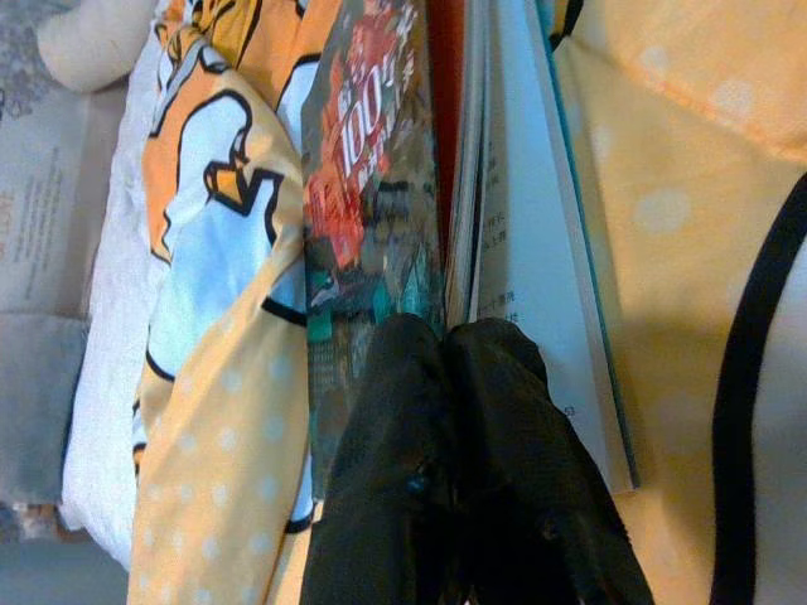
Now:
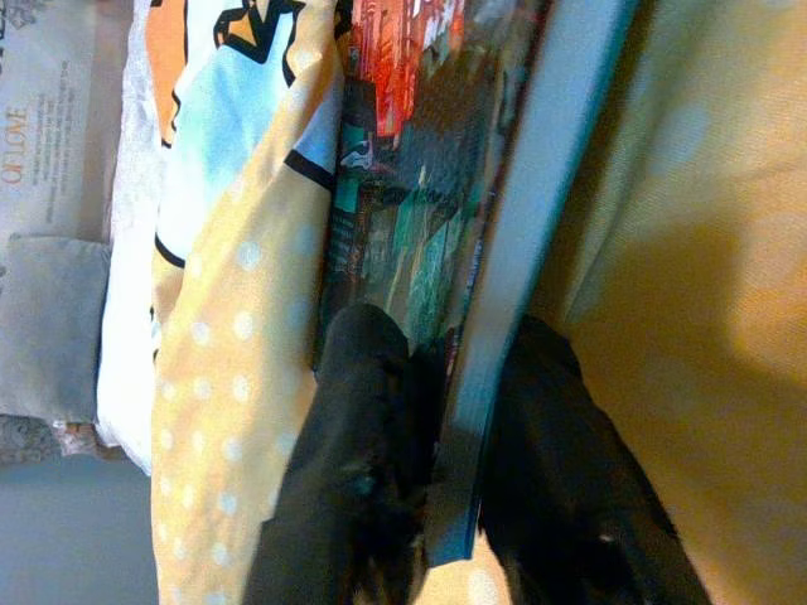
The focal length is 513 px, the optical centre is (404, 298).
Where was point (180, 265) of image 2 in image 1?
[169, 380]
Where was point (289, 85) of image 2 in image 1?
[271, 242]
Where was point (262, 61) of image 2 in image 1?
[246, 214]
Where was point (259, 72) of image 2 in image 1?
[243, 224]
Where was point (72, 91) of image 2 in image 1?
[62, 174]
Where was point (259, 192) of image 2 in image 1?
[242, 327]
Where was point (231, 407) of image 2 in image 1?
[210, 510]
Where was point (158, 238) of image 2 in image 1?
[149, 354]
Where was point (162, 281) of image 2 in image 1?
[150, 391]
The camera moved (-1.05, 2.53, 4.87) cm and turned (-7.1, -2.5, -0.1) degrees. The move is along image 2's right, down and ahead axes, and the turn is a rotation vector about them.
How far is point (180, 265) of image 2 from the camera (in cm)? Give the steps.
Same point in image 1: (169, 380)
Lens distortion: small
With the camera's turn undone = (169, 380) rotated by (7.1, 2.5, 0.1) degrees = (198, 314)
Disparity in y = 314 − 265 = 49 px
Pixels from centre = 314 − 298 = 16 px
Depth = (focal length × move down − pixels from centre × move ahead) / disparity = (513 × 2.53 − 16 × 4.87) / 49 = (1297.89 − 77.92) / 49 = 1219.97 / 49 = 24.9 cm
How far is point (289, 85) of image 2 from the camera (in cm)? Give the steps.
Same point in image 1: (271, 242)
Lens distortion: small
With the camera's turn undone = (271, 242) rotated by (7.1, 2.5, 0.1) degrees = (292, 177)
Disparity in y = 177 − 85 = 92 px
Pixels from centre = 177 − 298 = -121 px
Depth = (focal length × move down − pixels from centre × move ahead) / disparity = (513 × 2.53 − (-121) × 4.87) / 92 = (1297.89 − (-589.27)) / 92 = 1887.16 / 92 = 20.5 cm
